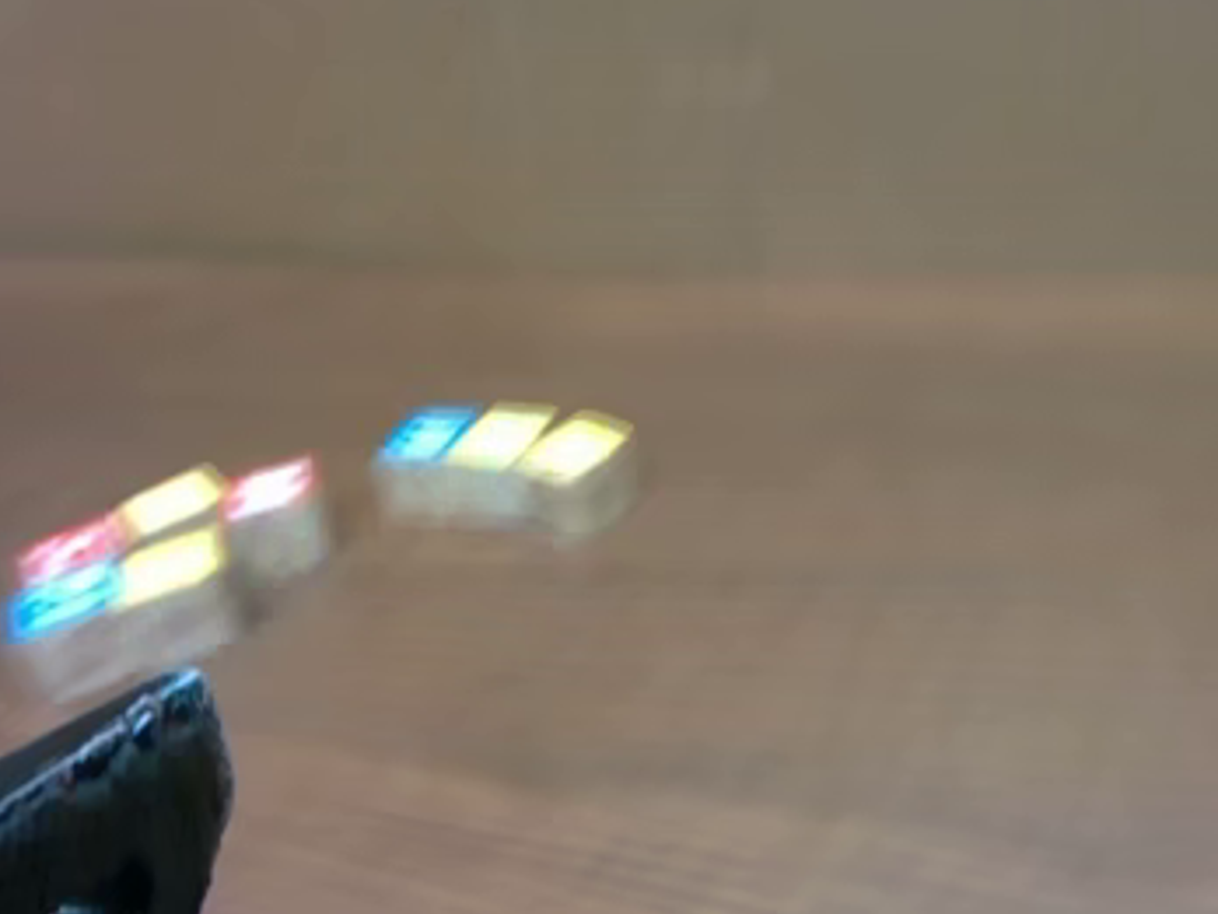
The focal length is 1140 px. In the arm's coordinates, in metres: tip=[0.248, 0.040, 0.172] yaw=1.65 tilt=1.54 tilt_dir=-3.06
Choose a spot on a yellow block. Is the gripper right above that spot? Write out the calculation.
Yellow block: at (173, 565)
Going straight down, the gripper lands: below the picture
Gap right in the picture ≈ -0.223 m
Gap up in the picture ≈ 0.241 m
Picture right, in the arm's axes = (cos(yaw), sin(yaw)) = (cos(1.65), sin(1.65)) = (-0.079, 0.997)
Picture up, in the arm's axes = (-sin(yaw), cos(yaw)) = (-0.997, -0.079)
Move = gap right * picture right + gap up * picture up = -0.223 * (-0.079, 0.997) + 0.241 * (-0.997, -0.079) = (-0.223, -0.241) m
New position = tip + move = (0.248, 0.040) + (-0.223, -0.241) = (0.025, -0.201) m
Length of the move = sqrt((-0.223)^2 + (-0.241)^2) = 0.328 m
Lined up (within 0.02 m)? 0.328 >= 0.02, so no
